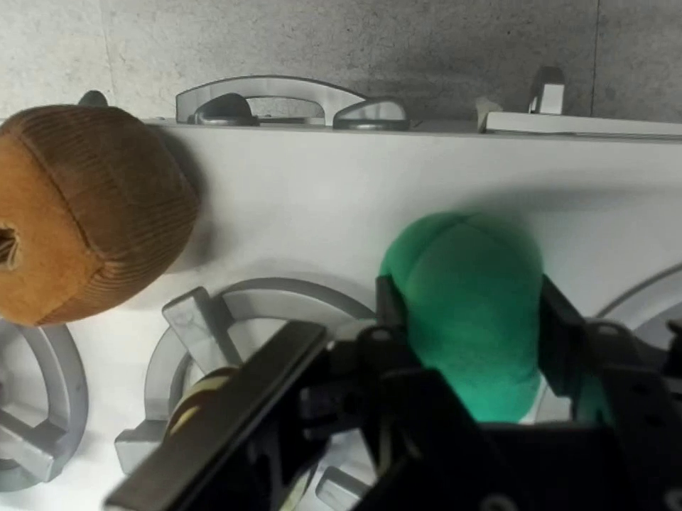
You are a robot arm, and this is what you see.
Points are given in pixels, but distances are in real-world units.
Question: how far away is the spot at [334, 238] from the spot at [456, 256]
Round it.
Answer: 7cm

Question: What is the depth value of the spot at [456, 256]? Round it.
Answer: 15cm

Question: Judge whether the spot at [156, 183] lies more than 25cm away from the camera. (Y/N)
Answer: N

